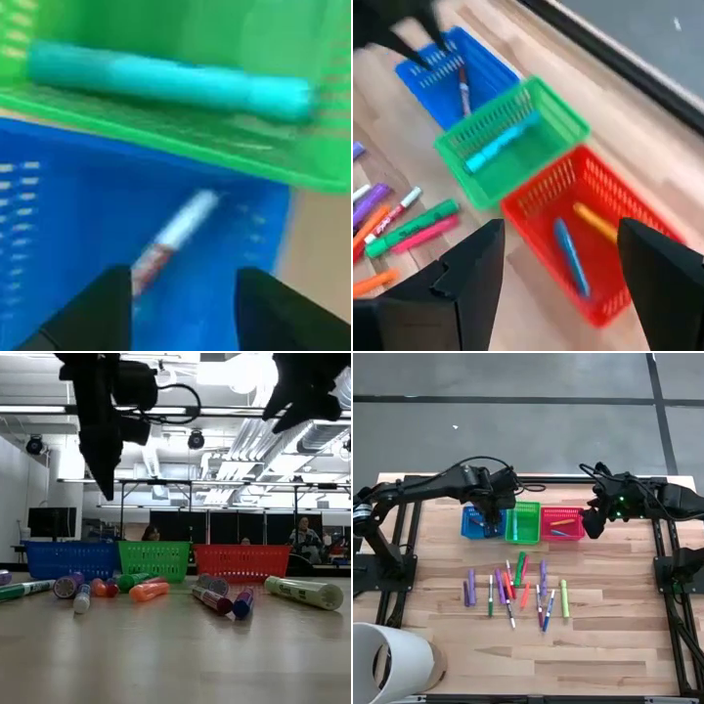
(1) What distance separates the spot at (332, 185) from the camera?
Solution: 176 millimeters
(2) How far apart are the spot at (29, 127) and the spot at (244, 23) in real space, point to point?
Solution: 106 millimeters
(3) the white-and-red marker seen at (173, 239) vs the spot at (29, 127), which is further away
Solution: the white-and-red marker seen at (173, 239)
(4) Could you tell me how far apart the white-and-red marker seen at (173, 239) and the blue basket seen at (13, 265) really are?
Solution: 72 millimeters
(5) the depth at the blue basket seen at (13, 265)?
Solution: 223 millimeters
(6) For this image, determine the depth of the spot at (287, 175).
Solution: 175 millimeters
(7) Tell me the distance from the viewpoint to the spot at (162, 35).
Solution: 233 millimeters
